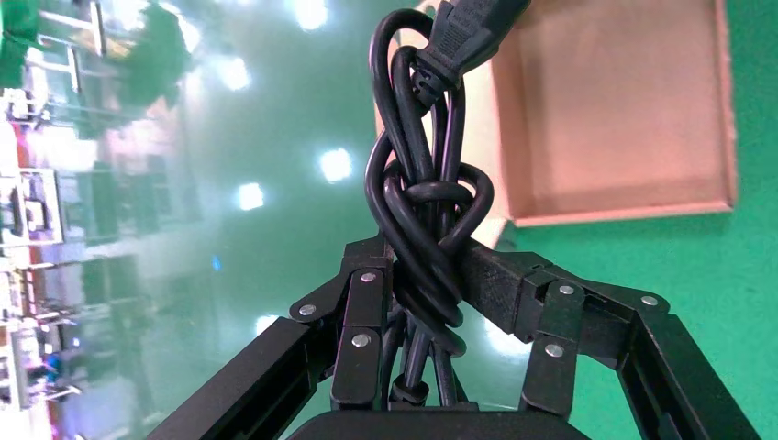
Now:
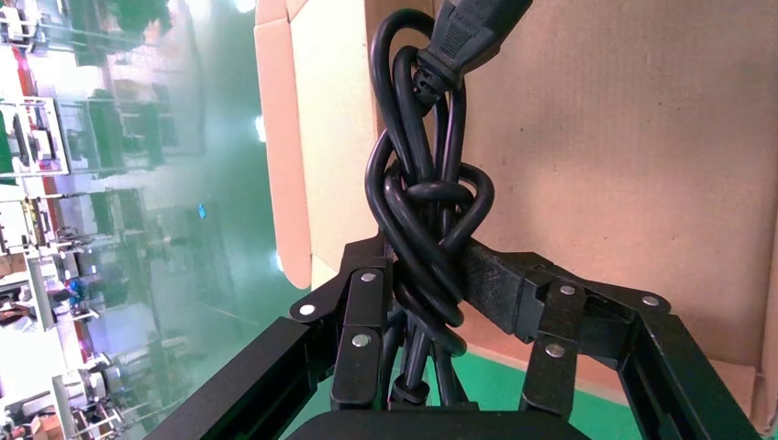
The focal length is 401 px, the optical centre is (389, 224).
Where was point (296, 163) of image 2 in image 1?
hidden
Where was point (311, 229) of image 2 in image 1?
hidden
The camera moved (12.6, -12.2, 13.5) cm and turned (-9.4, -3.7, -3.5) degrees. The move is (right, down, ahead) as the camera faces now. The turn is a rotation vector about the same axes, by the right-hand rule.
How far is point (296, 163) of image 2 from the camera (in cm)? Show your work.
Match in image 1: hidden, so can't triangulate
Depth ≈ 40.2 cm
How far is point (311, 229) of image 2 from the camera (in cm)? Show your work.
Match in image 1: hidden, so can't triangulate
Depth ≈ 40.7 cm
